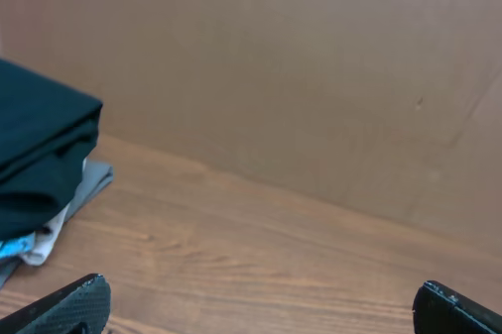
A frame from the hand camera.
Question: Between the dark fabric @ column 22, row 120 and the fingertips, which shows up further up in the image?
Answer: the dark fabric @ column 22, row 120

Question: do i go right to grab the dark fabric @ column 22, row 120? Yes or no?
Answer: no

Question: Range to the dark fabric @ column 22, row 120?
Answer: about 303 millimetres

